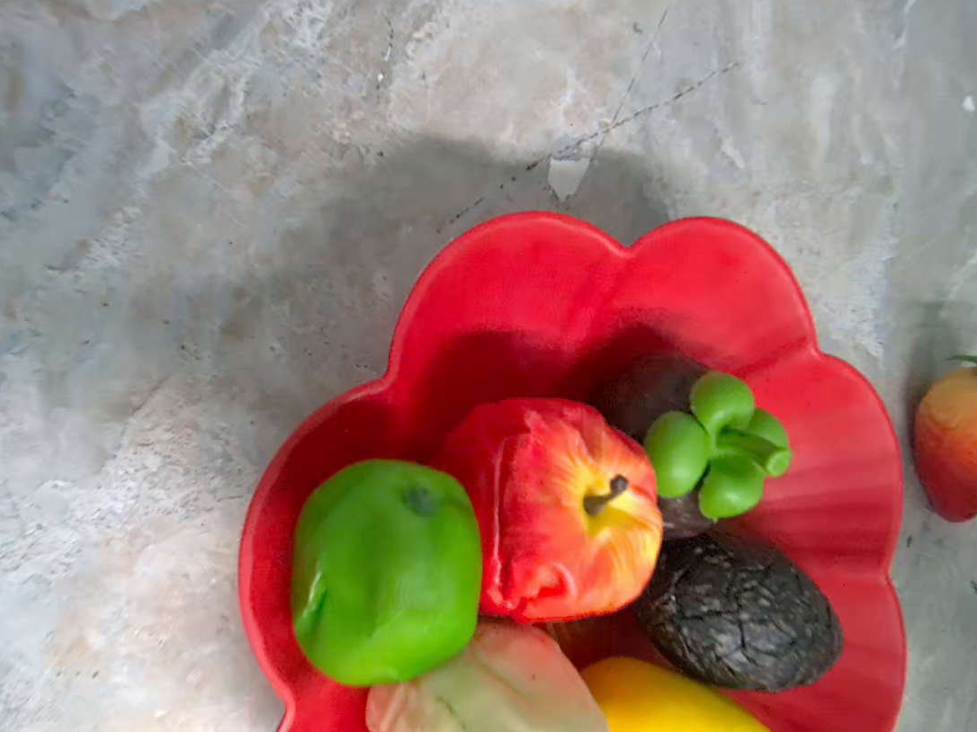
> In terms of width, is the green fruit near (x=386, y=572) larger than 4 inches?
[1] No
[2] Yes
1
> In relation to the red apple, is the dark round fruit near (x=716, y=445) right or left in the image?
[1] right
[2] left
1
> Horizontally, relative to the red apple, is the green fruit near (x=386, y=572) left or right in the picture?
[1] left
[2] right
1
> Which way, up or down in the image, would the dark round fruit near (x=716, y=445) have to slide to end up at the green fruit near (x=386, y=572)?
[1] down
[2] up
1
